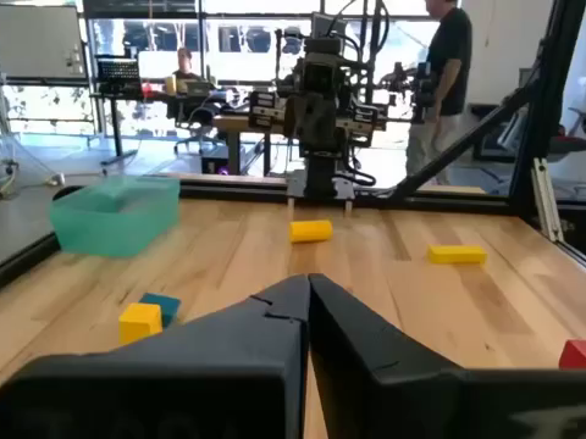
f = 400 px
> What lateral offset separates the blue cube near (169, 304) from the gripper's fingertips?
0.112 m to the left
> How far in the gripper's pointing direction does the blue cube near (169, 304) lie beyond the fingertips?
0.250 m
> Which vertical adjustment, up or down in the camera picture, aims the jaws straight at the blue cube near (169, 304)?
down
